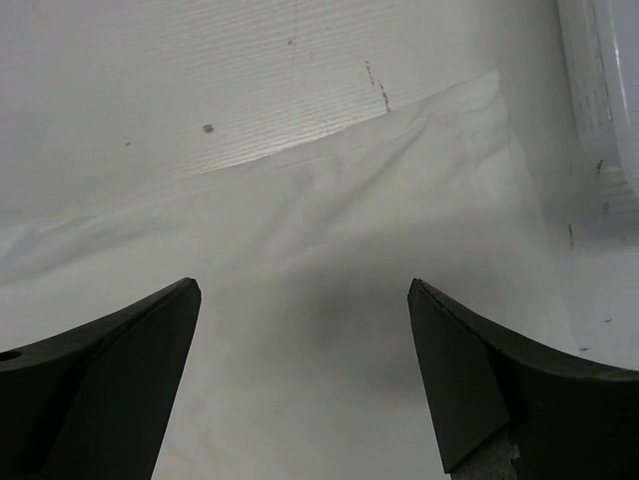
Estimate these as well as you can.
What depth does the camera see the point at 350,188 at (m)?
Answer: 0.239 m.
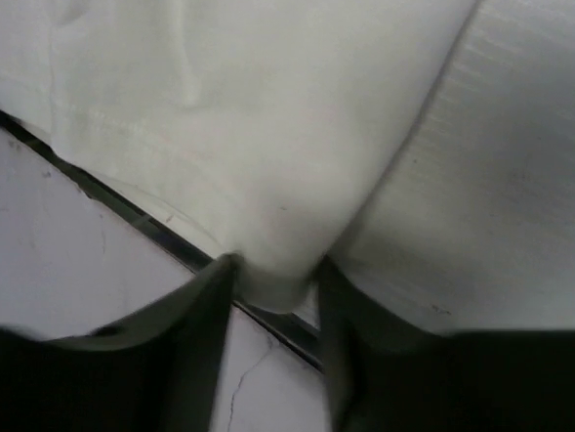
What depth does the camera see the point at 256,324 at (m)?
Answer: 0.179 m.
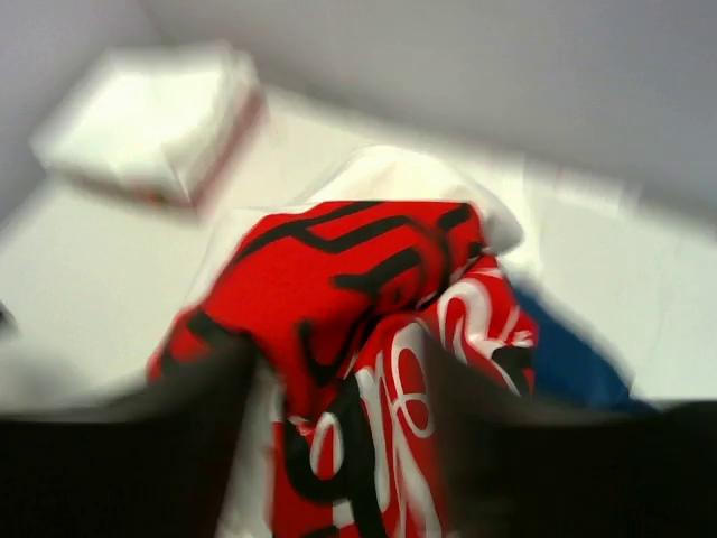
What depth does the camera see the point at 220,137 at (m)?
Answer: 0.580 m.
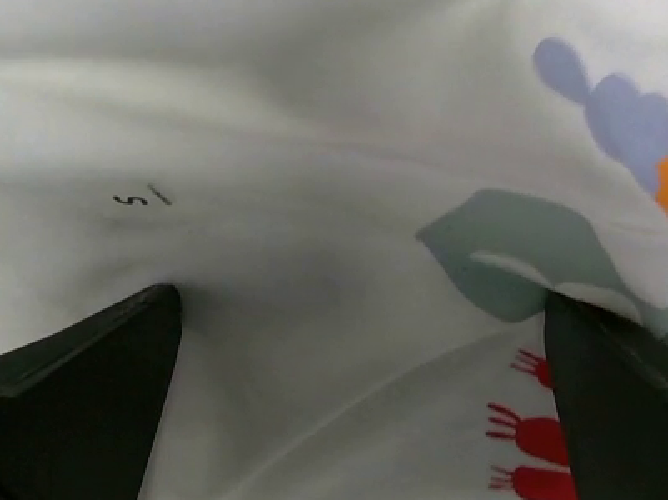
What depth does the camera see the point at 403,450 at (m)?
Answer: 0.165 m.
